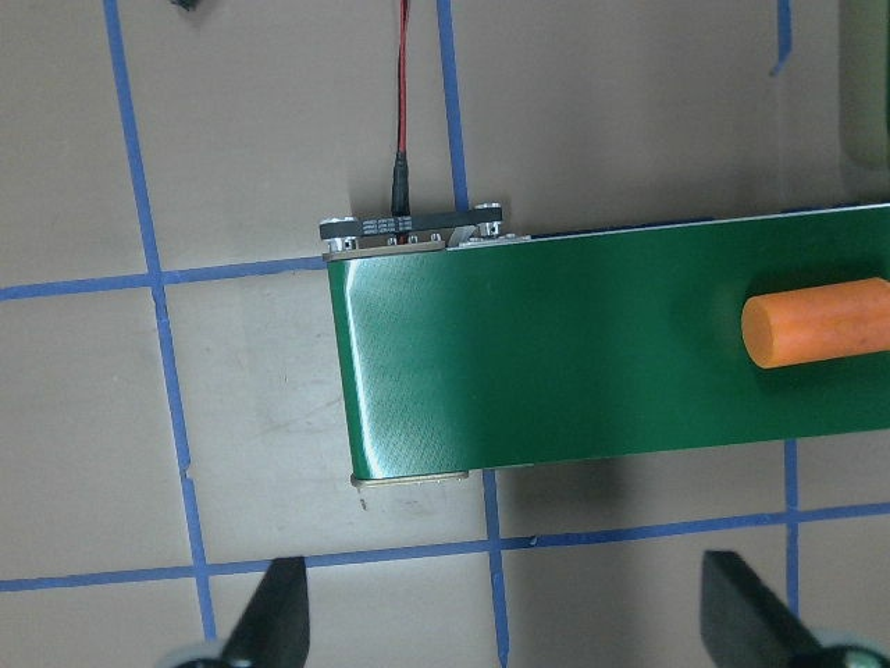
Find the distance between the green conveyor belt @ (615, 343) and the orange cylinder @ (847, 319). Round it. About 14 centimetres
